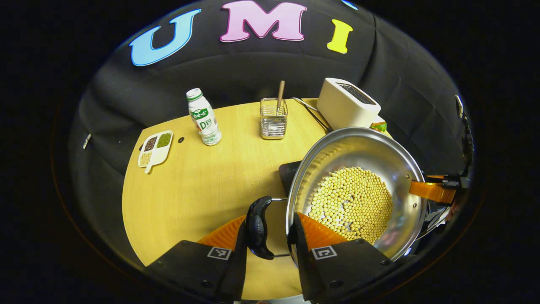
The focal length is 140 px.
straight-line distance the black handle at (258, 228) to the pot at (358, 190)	18.3 centimetres
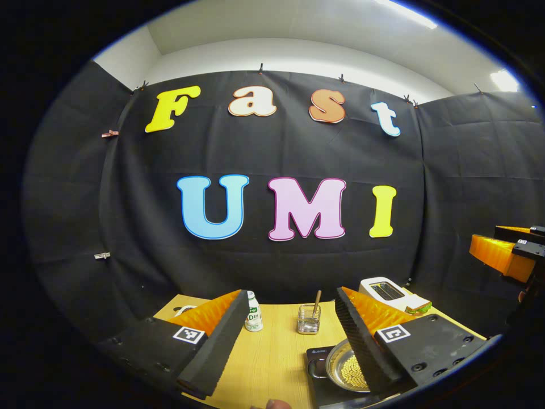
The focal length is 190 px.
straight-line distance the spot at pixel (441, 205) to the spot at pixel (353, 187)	57.4 centimetres
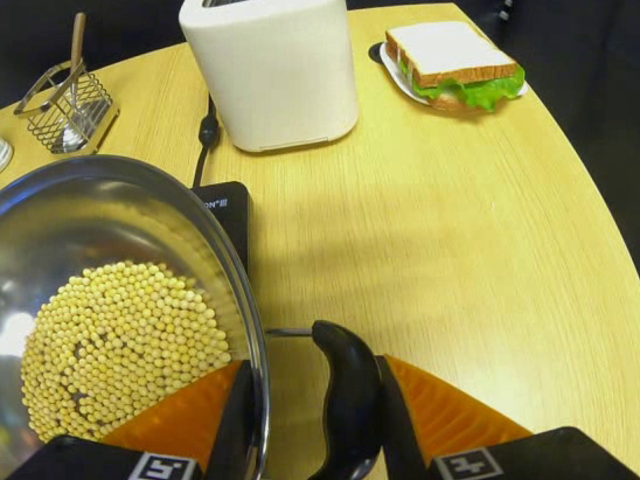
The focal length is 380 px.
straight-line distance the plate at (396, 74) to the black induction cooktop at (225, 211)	24.0 centimetres
